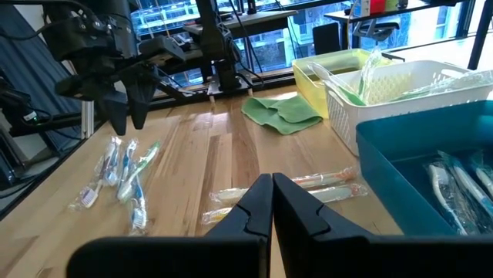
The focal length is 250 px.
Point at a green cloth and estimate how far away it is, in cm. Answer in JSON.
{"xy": [288, 114], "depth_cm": 50.9}
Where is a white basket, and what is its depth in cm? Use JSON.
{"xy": [399, 77], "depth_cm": 44.1}
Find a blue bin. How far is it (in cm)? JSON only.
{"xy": [399, 140], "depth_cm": 33.0}
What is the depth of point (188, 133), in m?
0.54
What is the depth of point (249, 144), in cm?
45.2
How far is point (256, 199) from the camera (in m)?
0.08
